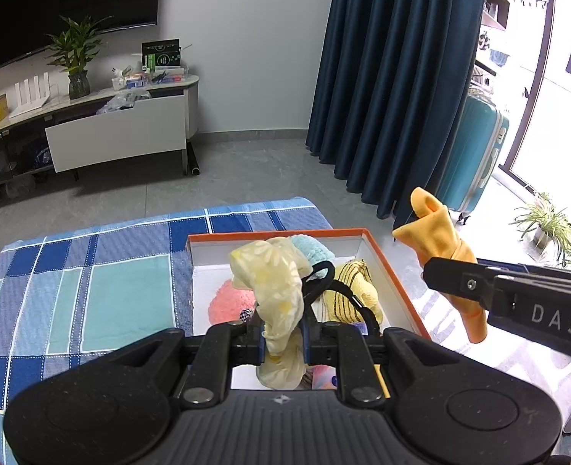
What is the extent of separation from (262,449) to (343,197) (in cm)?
128.3

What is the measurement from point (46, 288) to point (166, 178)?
1059 mm

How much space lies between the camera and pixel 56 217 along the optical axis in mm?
940

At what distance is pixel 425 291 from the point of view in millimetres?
878

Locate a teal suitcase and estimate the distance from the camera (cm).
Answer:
(475, 153), 101.2 cm

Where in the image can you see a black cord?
(322,275)

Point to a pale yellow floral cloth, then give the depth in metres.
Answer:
[272, 279], 0.104 metres

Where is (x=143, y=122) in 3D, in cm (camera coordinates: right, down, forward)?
(-54.5, -43.2, 94.2)

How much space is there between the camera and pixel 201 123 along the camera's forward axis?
150.6 centimetres

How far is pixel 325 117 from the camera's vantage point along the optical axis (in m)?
1.474

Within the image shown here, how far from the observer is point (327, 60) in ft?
4.237

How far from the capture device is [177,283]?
0.318 m

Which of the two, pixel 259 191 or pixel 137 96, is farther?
pixel 259 191

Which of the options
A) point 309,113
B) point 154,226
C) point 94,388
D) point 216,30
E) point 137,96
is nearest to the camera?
point 94,388

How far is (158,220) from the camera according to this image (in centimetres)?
40.5

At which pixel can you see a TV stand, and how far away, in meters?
(120, 137), 0.938 meters

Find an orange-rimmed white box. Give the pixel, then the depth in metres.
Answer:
[387,269], 0.320 metres

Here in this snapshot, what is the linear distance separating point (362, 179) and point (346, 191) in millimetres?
104

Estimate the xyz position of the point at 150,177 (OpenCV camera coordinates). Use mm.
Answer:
(-647, -269, 1238)

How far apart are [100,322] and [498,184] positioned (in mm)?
2679

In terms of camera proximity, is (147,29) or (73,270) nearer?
(73,270)

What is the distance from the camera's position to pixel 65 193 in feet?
3.515
